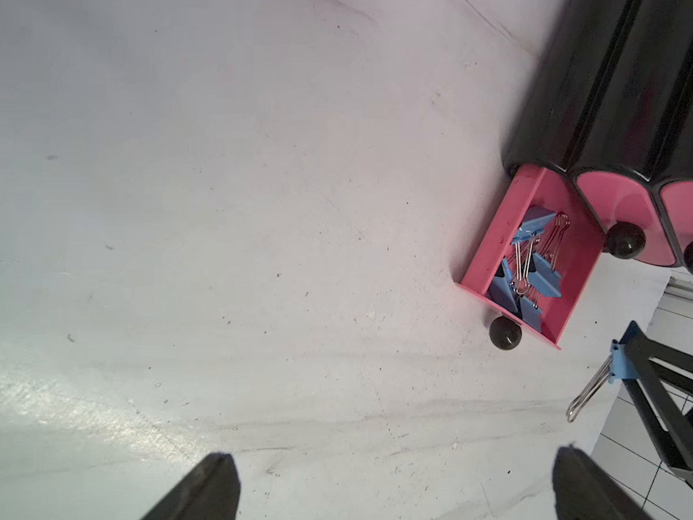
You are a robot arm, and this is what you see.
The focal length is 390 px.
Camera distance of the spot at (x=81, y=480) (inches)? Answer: roughly 8.2 inches
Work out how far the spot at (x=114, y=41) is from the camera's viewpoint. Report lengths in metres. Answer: roughly 0.170 metres
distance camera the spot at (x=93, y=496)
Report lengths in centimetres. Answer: roughly 21.4 centimetres
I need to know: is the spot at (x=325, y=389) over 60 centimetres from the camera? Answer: no
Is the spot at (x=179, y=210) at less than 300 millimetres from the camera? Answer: yes
